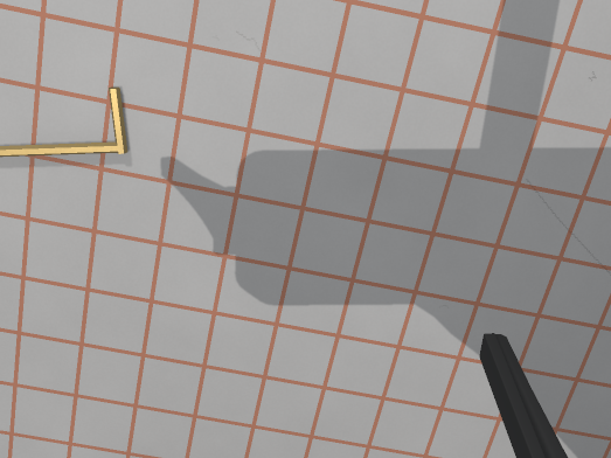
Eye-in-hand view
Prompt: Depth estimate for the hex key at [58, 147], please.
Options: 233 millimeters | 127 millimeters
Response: 233 millimeters

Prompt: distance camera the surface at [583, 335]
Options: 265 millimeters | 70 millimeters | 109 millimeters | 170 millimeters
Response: 265 millimeters

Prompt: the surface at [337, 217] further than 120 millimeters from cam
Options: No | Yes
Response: Yes

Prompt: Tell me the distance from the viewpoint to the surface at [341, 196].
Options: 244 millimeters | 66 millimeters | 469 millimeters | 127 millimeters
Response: 244 millimeters

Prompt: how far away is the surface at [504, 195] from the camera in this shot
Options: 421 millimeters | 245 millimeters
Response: 245 millimeters

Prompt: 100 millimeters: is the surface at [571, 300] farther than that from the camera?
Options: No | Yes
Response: Yes

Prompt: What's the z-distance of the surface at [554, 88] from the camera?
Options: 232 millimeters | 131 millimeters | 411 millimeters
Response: 232 millimeters

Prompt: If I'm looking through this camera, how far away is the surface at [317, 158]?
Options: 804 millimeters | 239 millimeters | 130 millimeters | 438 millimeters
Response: 239 millimeters

